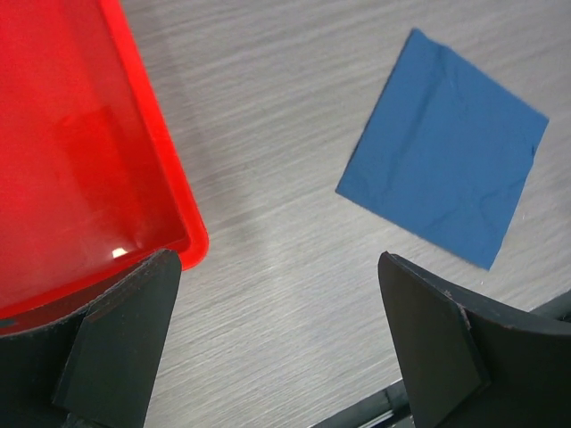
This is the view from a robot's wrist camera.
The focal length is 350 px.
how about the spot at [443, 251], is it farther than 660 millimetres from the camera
No.
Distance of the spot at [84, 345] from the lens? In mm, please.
About 78 millimetres from the camera.
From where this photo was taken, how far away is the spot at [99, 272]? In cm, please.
31.6 centimetres from the camera.
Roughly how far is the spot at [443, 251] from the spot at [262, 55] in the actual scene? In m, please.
Straight line: 0.284 metres.
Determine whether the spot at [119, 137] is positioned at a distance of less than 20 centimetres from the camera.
No.
